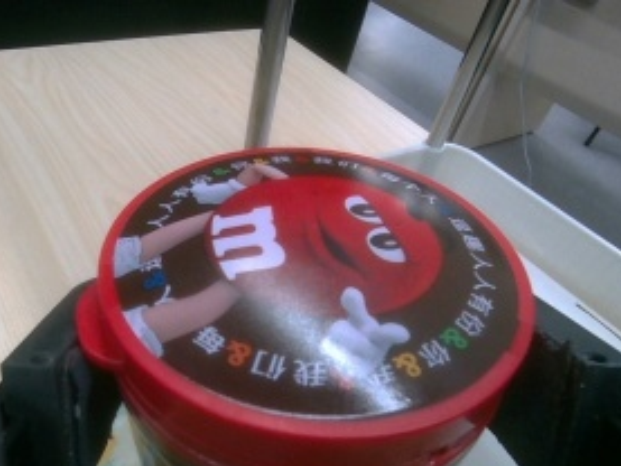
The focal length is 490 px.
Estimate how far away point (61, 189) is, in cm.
37.8
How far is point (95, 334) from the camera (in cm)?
7.6
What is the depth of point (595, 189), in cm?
178.6
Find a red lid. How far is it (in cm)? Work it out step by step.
Location: (306, 312)
Opposite edges: (105, 242), (495, 396)
Size in the image = √((495 - 105)² + (396 - 242)²) = 419 px
True size ≈ 6.2 cm
Distance = focal length × true size / size in the image = 490 × 6.2 / 419 = 7.3 cm
